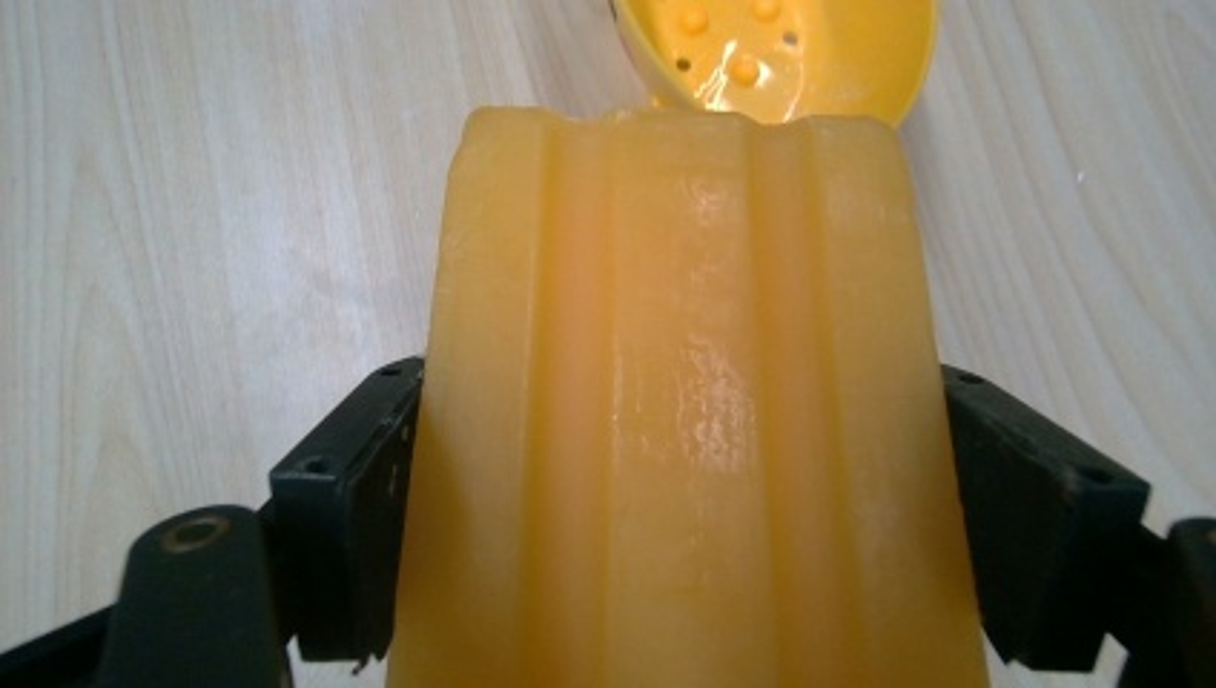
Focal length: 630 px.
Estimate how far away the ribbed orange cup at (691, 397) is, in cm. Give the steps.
Physical span: about 6.5 cm
Edge pixels: (423, 397), (942, 397)
Apparent span = 942 - 423 = 519 px
Distance = focal length * physical span / apparent span = 630 * 6.5 / 519 = 7.9 cm
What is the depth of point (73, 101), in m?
0.197
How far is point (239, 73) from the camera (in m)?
0.200
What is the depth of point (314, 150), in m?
0.195
